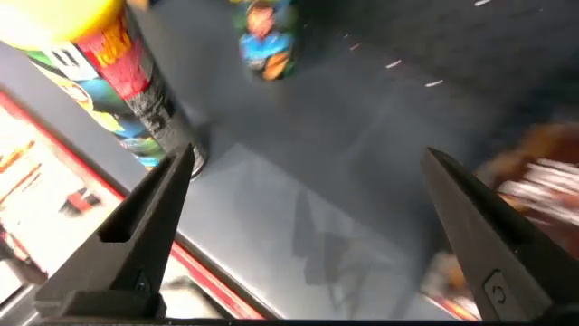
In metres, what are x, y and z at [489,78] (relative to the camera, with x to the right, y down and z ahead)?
(0.184, -0.075, 0.268)

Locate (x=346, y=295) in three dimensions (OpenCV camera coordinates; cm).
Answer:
(5.7, 13.0, 28.4)

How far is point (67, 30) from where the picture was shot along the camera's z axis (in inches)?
5.72

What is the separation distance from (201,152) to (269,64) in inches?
5.65

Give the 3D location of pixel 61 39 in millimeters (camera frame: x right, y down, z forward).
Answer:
(-113, -60, 146)

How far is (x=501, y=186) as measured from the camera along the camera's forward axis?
0.804 feet

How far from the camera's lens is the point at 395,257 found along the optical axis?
0.301 meters

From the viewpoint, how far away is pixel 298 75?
0.396 metres

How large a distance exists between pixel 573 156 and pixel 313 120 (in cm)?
24.1

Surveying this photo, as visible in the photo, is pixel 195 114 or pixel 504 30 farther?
pixel 195 114

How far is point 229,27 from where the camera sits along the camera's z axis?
42.6 cm

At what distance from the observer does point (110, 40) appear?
6.36 inches

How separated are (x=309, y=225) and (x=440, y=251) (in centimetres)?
13.8

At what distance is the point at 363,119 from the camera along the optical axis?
37.1cm

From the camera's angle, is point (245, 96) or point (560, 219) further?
point (245, 96)

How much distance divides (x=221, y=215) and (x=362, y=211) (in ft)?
0.502

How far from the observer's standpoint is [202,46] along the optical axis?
1.358 ft

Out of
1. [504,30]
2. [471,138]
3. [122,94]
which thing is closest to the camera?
[122,94]

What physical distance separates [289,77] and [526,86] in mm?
254

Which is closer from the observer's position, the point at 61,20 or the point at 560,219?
the point at 61,20

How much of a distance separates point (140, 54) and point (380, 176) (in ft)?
0.872

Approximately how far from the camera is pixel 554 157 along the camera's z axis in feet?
0.663

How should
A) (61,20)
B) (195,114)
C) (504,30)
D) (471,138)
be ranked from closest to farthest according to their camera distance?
(61,20), (504,30), (471,138), (195,114)
